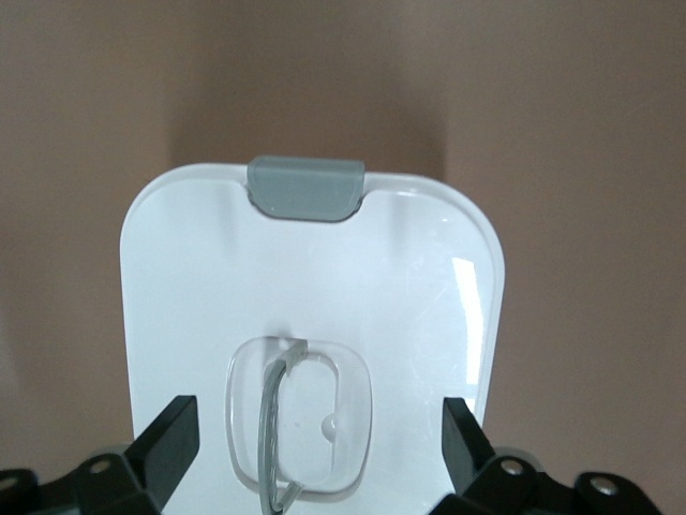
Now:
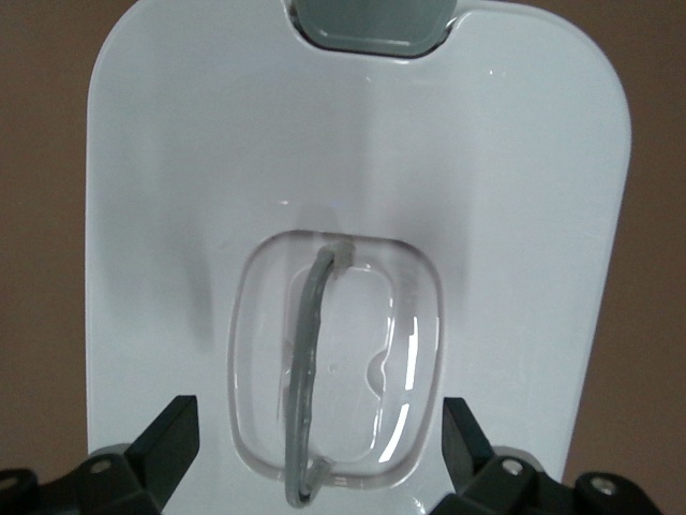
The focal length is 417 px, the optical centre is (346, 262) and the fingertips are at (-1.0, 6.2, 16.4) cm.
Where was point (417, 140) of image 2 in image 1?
[343, 276]
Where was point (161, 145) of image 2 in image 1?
[169, 281]
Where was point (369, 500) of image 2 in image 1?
[328, 510]
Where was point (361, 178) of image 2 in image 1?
[306, 302]
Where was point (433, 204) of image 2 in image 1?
[358, 319]
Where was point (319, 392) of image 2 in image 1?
[289, 440]
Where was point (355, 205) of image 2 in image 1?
[303, 320]
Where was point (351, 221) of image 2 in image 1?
[301, 330]
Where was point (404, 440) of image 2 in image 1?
[352, 471]
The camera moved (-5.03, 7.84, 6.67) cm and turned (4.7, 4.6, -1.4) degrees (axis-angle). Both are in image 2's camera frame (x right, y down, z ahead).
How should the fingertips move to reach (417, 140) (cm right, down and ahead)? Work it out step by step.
Same point in image 1: (343, 276)
Lens distortion: small
Without the rotation = (343, 276) rotated by (-4.7, -4.6, 1.4) degrees = (309, 310)
Parallax in y = 310 - 140 = 170 px
Pixels from centre = 310 - 262 = 48 px
Depth = (focal length × move down - pixels from centre × move ahead) / parallax = (417 × 7.84 - 48 × 6.67) / 170 = (3269.28 - 320.16) / 170 = 2949.12 / 170 = 17.3 cm
Right of the camera = (x - centre x) × depth / focal length = (417 - 346) × 17.3 / 417 = 2.9 cm
Down from the camera = (y - centre y) × depth / focal length = (140 - 262) × 17.3 / 417 = -5.1 cm
Offset = (right, down, depth) - fingertips = (2.9, -5.1, 17.3) - (-1.0, 6.2, 16.4) = (3.9, -11.3, 0.9) cm
Between the fingers? no
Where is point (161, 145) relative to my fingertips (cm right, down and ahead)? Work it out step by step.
Same point in image 1: (169, 281)
Lens distortion: small
Without the rotation = (169, 281) rotated by (-4.7, -4.6, 1.4) degrees = (126, 312)
Parallax in y = 312 - 145 = 167 px
Pixels from centre = 312 - 262 = 50 px
Depth = (focal length × move down - pixels from centre × move ahead) / parallax = (417 × 7.84 - 50 × 6.67) / 167 = (3269.28 - 333.5) / 167 = 2935.78 / 167 = 17.6 cm
Right of the camera = (x - centre x) × depth / focal length = (161 - 346) × 17.6 / 417 = -7.8 cm
Down from the camera = (y - centre y) × depth / focal length = (145 - 262) × 17.6 / 417 = -4.9 cm
Offset = (right, down, depth) - fingertips = (-7.8, -4.9, 17.6) - (-1.0, 6.2, 16.4) = (-6.8, -11.1, 1.2) cm
Between the fingers? no
